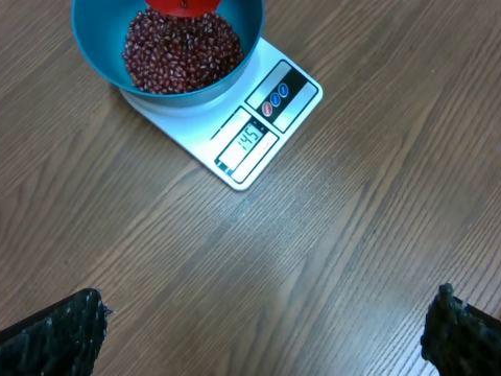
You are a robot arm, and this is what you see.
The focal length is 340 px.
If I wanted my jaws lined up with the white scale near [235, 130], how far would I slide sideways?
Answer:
Left: 3.8 cm.
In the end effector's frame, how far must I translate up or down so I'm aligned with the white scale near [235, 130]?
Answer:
Down: 3.1 cm.
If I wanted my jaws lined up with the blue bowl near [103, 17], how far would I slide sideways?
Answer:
Left: 15.8 cm.
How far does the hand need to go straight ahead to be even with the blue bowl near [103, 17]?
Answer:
28.6 cm.
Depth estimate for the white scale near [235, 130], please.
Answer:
36.3 cm.
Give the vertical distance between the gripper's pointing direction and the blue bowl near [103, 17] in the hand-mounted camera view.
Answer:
Up: 7.8 cm.
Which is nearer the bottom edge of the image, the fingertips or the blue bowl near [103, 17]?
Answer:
The fingertips.
